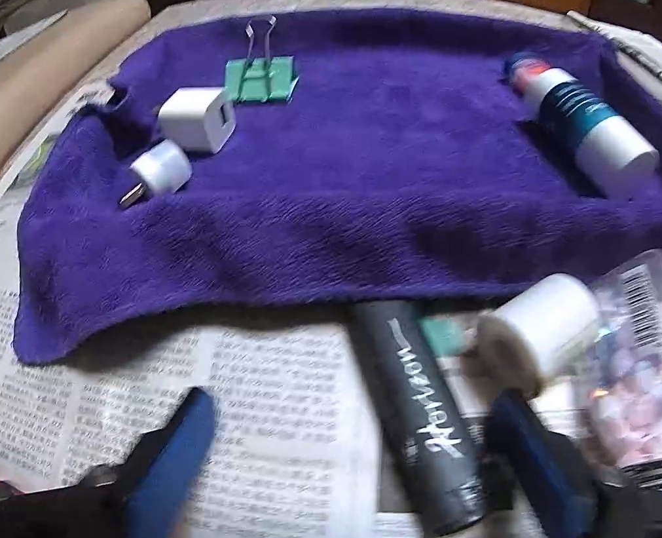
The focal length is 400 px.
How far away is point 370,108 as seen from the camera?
20.4 cm

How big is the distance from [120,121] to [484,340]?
19.0 centimetres

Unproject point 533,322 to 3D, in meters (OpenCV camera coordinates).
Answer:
(0.055, 0.014, 0.099)

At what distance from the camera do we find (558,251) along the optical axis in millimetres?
117

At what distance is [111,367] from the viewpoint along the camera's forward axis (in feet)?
0.409

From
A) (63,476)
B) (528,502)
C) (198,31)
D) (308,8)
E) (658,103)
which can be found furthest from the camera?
(308,8)

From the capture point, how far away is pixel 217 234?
0.379 ft

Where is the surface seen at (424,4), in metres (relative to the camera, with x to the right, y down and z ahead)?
(0.095, -0.286, 0.357)

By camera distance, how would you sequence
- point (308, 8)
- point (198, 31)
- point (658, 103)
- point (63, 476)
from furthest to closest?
point (308, 8) > point (198, 31) > point (658, 103) > point (63, 476)

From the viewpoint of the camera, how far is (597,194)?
16.1 centimetres

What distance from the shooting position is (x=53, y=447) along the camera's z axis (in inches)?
4.18

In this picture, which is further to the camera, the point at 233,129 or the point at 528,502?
the point at 233,129

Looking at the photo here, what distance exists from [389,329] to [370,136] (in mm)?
108

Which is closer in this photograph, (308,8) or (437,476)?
(437,476)

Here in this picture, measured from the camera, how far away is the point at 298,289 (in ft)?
0.407

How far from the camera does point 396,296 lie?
12.5 cm

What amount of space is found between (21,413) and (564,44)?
15.14 inches

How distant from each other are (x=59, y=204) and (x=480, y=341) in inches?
6.57

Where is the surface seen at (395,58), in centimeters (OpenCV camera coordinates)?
(4.2, -14.4, 24.6)

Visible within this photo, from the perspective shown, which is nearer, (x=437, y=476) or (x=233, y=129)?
(x=437, y=476)

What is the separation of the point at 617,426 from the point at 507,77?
22.0cm

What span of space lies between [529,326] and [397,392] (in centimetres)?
4.1

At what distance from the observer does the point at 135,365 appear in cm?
12.5
